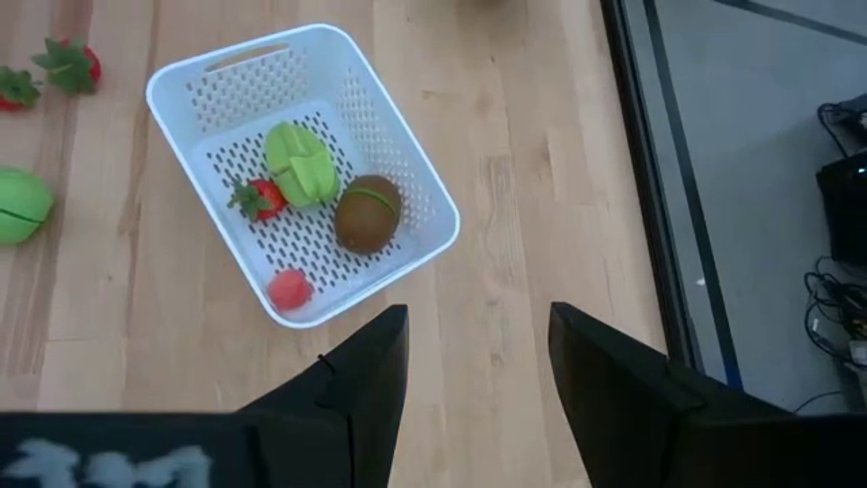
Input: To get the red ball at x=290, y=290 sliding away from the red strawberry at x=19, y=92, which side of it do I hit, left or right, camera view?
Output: Left.
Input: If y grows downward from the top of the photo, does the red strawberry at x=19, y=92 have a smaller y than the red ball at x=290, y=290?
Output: Yes.
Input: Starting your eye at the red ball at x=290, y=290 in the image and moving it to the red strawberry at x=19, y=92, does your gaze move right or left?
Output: Left.
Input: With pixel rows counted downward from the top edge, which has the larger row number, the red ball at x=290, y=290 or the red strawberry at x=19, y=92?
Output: The red ball.
